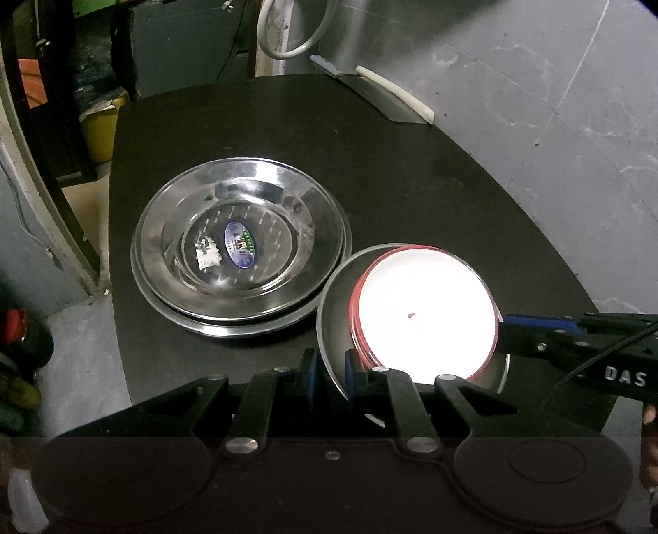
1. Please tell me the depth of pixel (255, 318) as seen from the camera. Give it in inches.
7 in
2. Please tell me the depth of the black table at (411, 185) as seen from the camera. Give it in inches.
13 in
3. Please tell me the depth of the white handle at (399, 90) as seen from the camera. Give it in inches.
18 in
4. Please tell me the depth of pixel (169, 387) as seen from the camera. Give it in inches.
7 in
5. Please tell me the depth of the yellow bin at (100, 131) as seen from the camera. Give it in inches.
42 in
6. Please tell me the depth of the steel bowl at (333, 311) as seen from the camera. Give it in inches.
7 in
